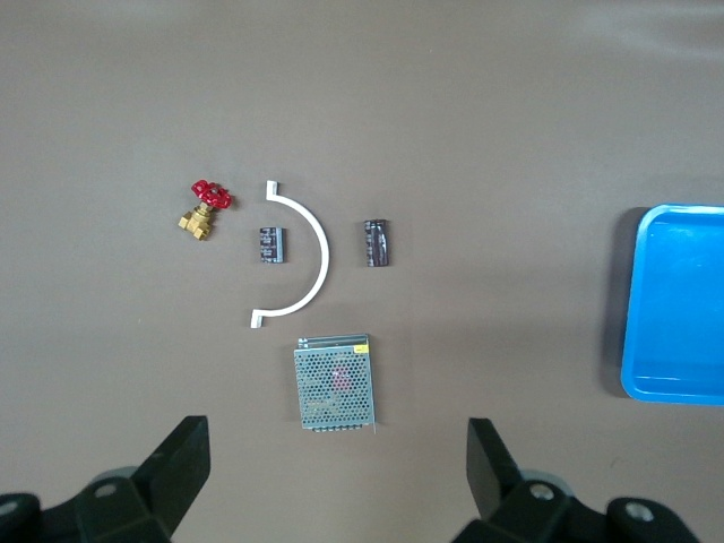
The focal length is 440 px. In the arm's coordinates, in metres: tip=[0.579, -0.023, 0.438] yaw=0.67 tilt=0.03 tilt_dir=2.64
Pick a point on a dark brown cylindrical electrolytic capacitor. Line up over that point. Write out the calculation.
Dark brown cylindrical electrolytic capacitor: at (376, 229)
Spot straight below the gripper: (362, 302)
Gap right in the image ≈ 0.020 m
Gap up in the image ≈ 0.099 m
Image right, in the arm's axes = (cos(yaw), sin(yaw)) = (cos(0.67), sin(0.67)) = (0.784, 0.621)
Image up, in the arm's axes = (-sin(yaw), cos(yaw)) = (-0.621, 0.784)
Move = gap right × image right + gap up × image up = 0.020 × (0.784, 0.621) + 0.099 × (-0.621, 0.784) = (-0.046, 0.090) m
New position = tip + move = (0.579, -0.023) + (-0.046, 0.090) = (0.533, 0.067) m
Length of the move = √((-0.046)² + 0.090²) = 0.101 m
Lined up already (within 0.02 m)? 0.101 ≥ 0.02, so no
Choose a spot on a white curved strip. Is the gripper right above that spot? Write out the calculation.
White curved strip: at (257, 316)
Spot straight below the gripper: (362, 302)
Gap right in the image ≈ -0.140 m
Gap up in the image ≈ -0.014 m
Image right, in the arm's axes = (cos(yaw), sin(yaw)) = (cos(0.67), sin(0.67)) = (0.784, 0.621)
Image up, in the arm's axes = (-sin(yaw), cos(yaw)) = (-0.621, 0.784)
Move = gap right × image right + gap up × image up = -0.140 × (0.784, 0.621) + (-0.014) × (-0.621, 0.784) = (-0.101, -0.098) m
New position = tip + move = (0.579, -0.023) + (-0.101, -0.098) = (0.478, -0.121) m
Length of the move = √((-0.101)² + (-0.098)²) = 0.141 m
Lined up (within 0.02 m)? 0.141 ≥ 0.02, so no
